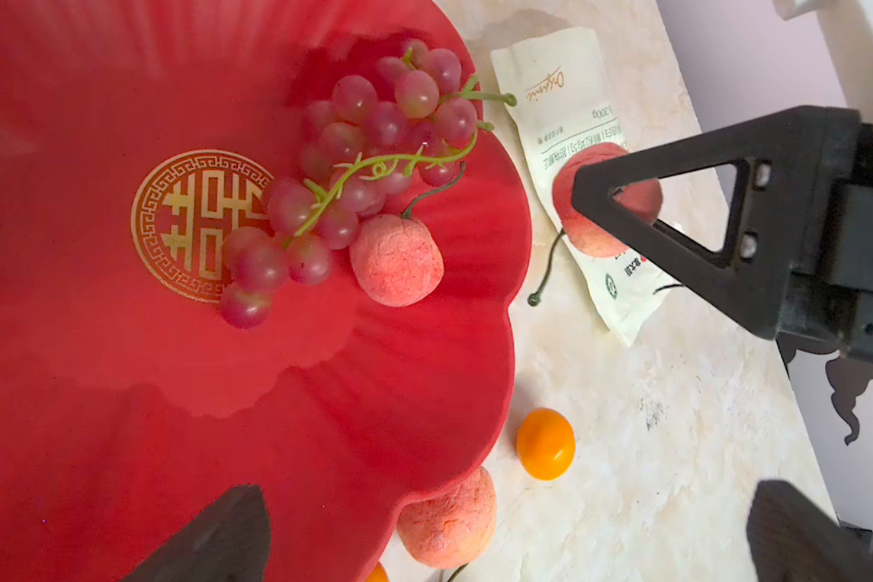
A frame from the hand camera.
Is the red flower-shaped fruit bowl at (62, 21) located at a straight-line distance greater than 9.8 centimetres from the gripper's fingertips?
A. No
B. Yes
B.
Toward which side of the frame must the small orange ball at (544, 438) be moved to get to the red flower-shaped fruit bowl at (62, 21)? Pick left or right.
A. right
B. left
B.
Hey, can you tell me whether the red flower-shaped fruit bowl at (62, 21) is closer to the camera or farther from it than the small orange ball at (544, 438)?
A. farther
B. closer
B.
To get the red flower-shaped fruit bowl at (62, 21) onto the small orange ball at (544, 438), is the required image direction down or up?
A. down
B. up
A.
